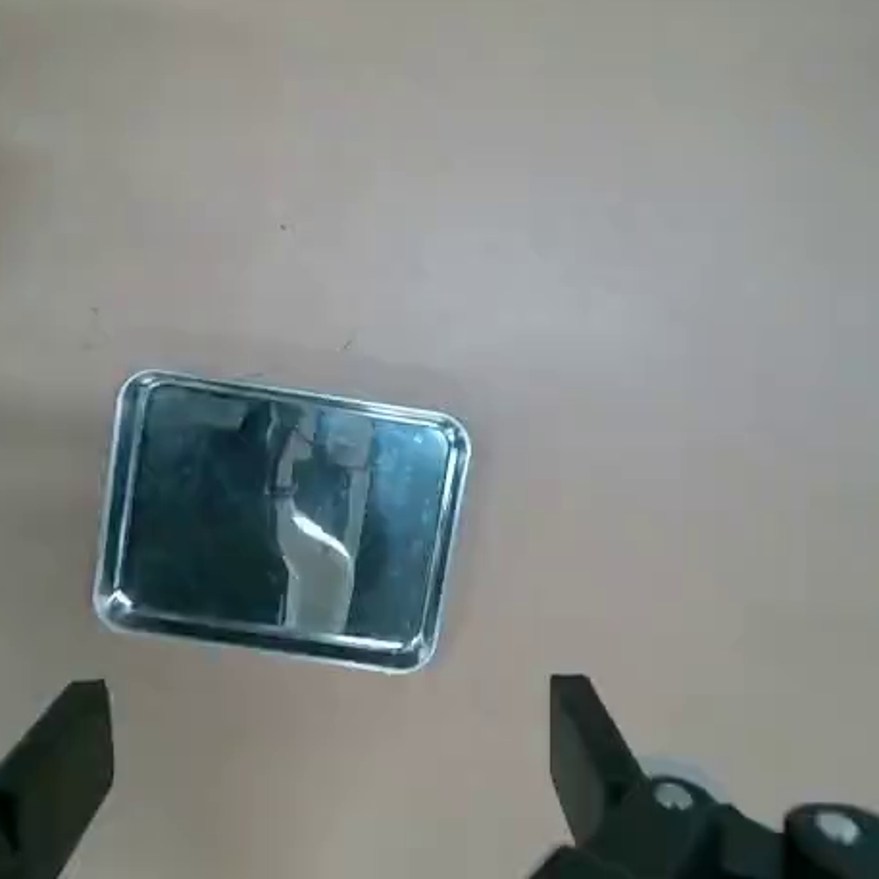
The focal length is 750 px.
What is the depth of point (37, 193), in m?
0.556
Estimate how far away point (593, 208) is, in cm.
56.2
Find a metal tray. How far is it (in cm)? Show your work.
Position in the image: (279, 518)
Edge pixels: (106, 494), (450, 546)
Size in pixels = √((450 − 106)² + (546 − 494)²) = 348 px
Physical size ≈ 26.9 cm
Depth = focal length × physical size ÷ size in pixels = 750 × 26.9 ÷ 348 = 58.0 cm
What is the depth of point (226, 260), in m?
0.562
